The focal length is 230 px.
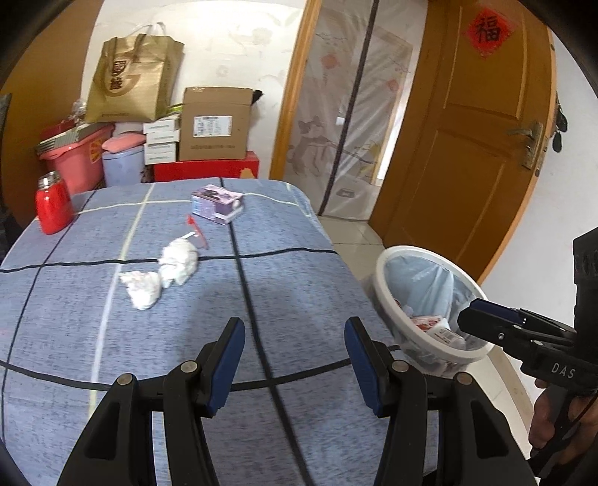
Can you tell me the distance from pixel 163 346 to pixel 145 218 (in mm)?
237

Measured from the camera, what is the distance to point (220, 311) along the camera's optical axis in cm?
21.3

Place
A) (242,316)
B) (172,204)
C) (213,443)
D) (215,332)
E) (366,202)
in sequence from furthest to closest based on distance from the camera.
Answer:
(366,202), (172,204), (242,316), (215,332), (213,443)

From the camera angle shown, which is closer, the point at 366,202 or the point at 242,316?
the point at 242,316

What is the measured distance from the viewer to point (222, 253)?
0.921ft

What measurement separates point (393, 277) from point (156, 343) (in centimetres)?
37.8

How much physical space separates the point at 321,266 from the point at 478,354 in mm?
247

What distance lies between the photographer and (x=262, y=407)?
146mm

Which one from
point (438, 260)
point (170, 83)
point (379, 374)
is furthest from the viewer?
point (170, 83)

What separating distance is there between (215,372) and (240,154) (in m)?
0.81

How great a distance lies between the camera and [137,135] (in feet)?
1.90

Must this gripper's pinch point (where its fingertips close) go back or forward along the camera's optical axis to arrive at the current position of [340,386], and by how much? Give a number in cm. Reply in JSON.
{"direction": "forward", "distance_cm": 3.9}

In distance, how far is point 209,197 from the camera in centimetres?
31.6

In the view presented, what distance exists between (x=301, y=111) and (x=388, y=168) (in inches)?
27.60

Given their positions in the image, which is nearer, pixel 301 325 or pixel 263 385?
pixel 263 385

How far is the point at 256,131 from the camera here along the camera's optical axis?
0.84 metres

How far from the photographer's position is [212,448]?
0.366 ft

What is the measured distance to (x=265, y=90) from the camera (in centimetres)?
73.2

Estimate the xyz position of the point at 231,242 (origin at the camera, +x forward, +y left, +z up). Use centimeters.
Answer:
(30.3, 8.8, 2.6)

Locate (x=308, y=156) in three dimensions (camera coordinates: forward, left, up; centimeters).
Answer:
(124.3, -7.3, 61.5)

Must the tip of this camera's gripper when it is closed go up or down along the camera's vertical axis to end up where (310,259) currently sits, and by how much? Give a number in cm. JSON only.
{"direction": "up", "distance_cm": 3.7}

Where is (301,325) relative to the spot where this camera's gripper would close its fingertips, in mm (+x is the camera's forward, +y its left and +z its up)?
(86, -5, -27)

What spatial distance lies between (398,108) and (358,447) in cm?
162.0

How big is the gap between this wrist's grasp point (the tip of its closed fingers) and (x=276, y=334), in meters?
0.08

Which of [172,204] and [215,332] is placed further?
[172,204]

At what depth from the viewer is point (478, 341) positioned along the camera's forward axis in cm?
26.0

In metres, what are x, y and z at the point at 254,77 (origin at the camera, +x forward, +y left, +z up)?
(0.683, 0.167, 0.730)
